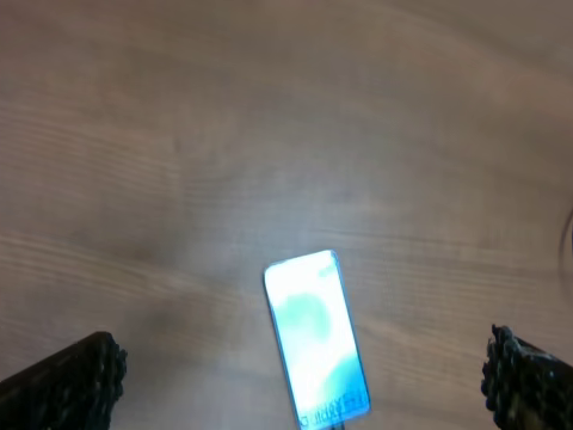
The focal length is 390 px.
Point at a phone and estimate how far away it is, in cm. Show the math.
Position in the image: (302, 280)
Edge pixels: (281, 350), (354, 332)
Size in the image = sqrt((354 - 281)^2 + (350 - 332)^2) = 75 px
True size: about 7.4 cm
Distance = focal length * true size / size in the image = 390 * 7.4 / 75 = 38.5 cm
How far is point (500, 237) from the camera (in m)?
0.458
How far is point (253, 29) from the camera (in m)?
0.418
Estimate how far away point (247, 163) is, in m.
0.395
